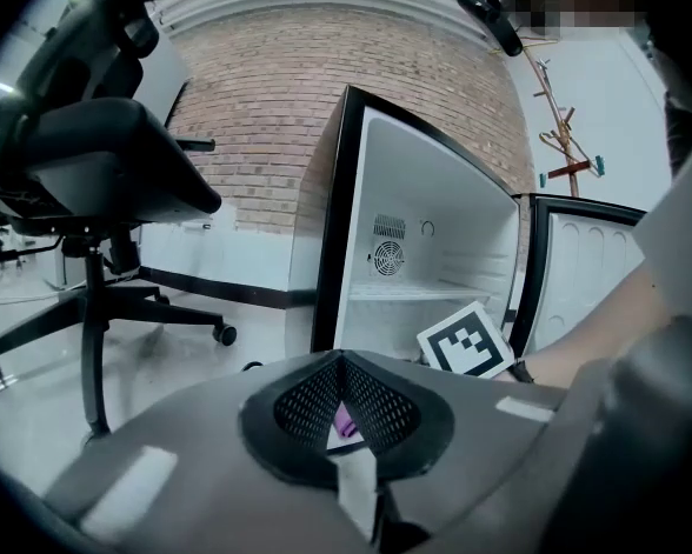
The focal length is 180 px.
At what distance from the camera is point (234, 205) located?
29.57 inches

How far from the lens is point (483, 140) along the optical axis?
781 millimetres

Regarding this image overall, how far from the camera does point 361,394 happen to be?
0.09 metres

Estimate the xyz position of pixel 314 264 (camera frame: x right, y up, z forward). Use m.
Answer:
(-0.029, 0.012, 0.162)

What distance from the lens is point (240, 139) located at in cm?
69.1

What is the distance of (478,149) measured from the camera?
0.79m

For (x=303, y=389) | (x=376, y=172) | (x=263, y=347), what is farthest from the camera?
(x=263, y=347)

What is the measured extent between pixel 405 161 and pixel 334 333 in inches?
9.77

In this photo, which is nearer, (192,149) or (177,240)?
(192,149)

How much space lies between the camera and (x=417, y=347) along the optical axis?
53.2 cm

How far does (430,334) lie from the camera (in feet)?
0.52

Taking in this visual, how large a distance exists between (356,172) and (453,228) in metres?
0.40

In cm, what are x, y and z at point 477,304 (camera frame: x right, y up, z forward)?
(12.3, -2.7, 14.7)

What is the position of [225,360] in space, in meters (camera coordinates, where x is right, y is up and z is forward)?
(-0.317, -0.227, 0.396)

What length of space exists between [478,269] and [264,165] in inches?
37.95

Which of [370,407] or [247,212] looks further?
[247,212]

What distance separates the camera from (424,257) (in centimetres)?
47.0

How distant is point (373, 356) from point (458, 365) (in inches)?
3.63

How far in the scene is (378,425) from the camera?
75mm

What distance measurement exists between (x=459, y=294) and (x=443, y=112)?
1.15m

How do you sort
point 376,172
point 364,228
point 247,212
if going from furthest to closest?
point 247,212 → point 364,228 → point 376,172

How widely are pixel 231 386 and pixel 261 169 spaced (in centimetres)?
95.2
